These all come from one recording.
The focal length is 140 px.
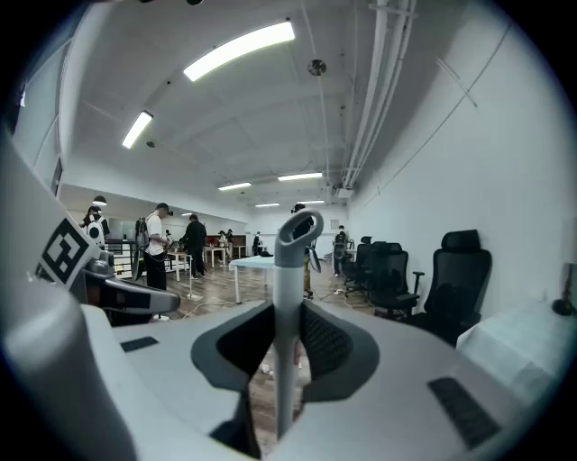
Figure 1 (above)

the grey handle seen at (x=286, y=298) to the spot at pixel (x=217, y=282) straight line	3.74 meters.
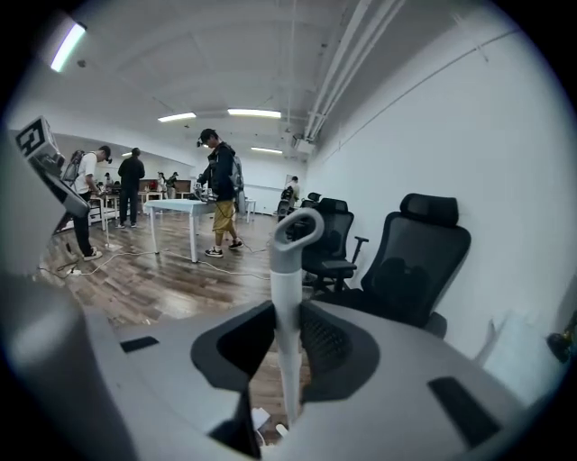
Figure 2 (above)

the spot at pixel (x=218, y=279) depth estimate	1.36 meters.
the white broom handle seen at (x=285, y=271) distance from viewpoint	0.09 meters.
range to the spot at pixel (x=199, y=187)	1.53 meters.
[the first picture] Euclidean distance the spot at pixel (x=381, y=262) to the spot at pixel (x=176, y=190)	5.44 meters.
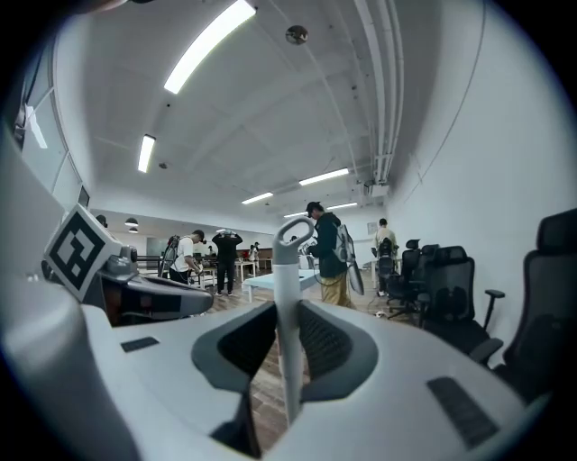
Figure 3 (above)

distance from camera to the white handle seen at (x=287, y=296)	0.10 meters.
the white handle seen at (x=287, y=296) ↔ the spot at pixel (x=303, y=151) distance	3.69 meters.
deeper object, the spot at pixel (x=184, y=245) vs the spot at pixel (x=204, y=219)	The spot at pixel (x=204, y=219).
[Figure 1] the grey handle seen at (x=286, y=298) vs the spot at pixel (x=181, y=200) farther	The spot at pixel (x=181, y=200).
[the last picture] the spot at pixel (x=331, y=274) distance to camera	1.47 meters.
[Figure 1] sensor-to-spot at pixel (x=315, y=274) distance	4.13 meters.
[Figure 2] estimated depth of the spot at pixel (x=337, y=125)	2.52 meters.
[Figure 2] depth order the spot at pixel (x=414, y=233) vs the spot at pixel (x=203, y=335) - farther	The spot at pixel (x=414, y=233).
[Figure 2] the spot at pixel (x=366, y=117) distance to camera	1.38 meters.
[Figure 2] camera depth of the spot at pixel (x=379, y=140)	1.16 meters.
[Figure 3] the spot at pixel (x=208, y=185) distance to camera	4.08 meters.
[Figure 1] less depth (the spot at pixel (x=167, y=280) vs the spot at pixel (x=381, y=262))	The spot at pixel (x=381, y=262).
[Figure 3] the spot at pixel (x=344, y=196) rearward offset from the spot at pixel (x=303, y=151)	2.29 meters.
